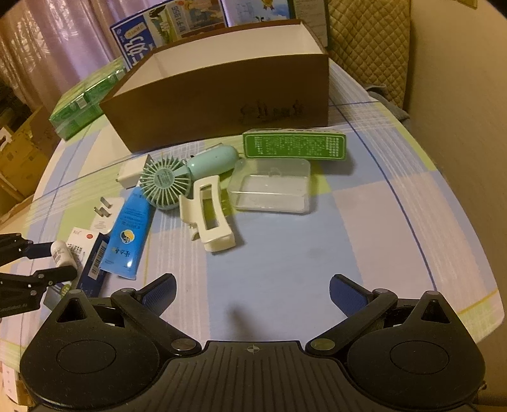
Prompt: Tell me how wide the green printed carton at (294, 144) is. I need it in m.
Response: about 0.032 m

Prompt: What's the z-distance of the mint handheld fan at (177, 177) from the camera? I need it in m.
Response: about 0.265 m

Prompt: Which is at a greater distance from the camera, the blue tube at (128, 231) or the worktop at (285, 253)?
Response: the blue tube

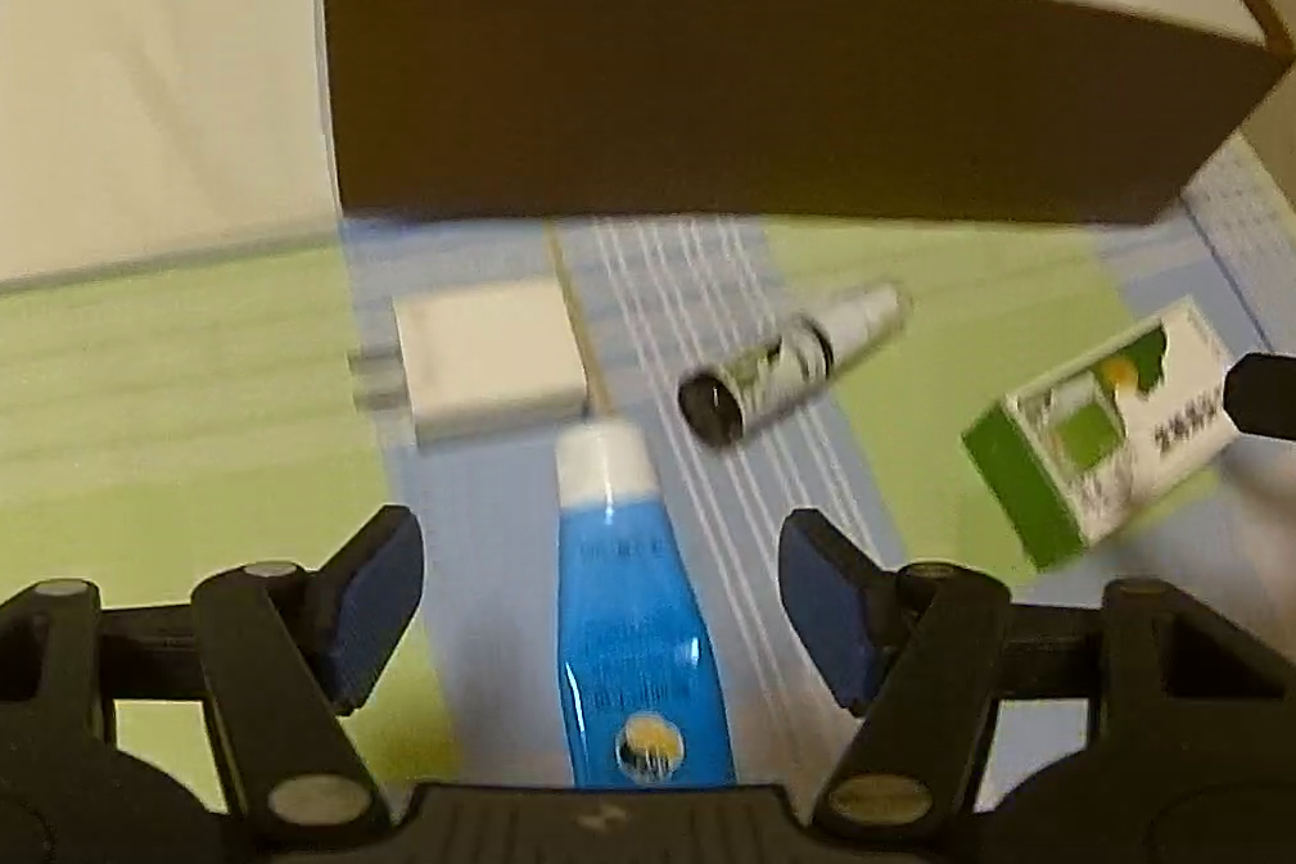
Prompt: Tell me how wide the white cap at (605, 466) is. I need it in m.
Response: about 0.026 m

Prompt: What's the z-distance of the flat white square block at (491, 365) from the camera? I need it in m.
Response: about 0.269 m

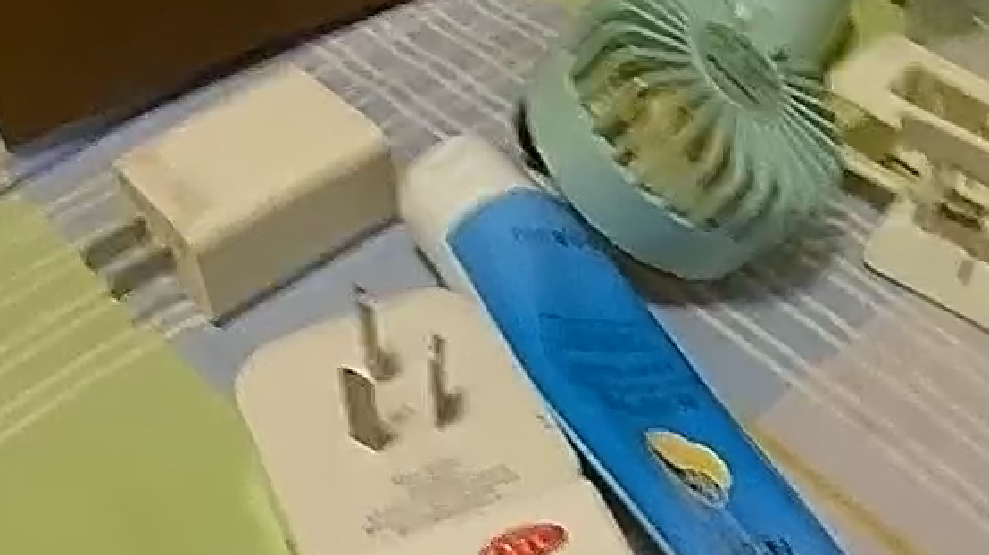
Prompt: Tell me how wide the white charger at (257, 181) is. I need it in m.
Response: about 0.053 m

Prompt: What's the z-distance of the white plug adapter at (382, 432) from the camera? I need it in m.
Response: about 0.224 m

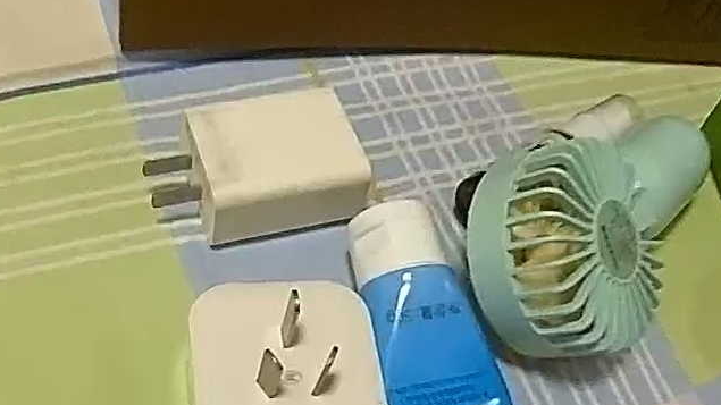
Prompt: What's the z-distance of the mint hand fan at (583, 246) from the camera? I need it in m.
Response: about 0.225 m

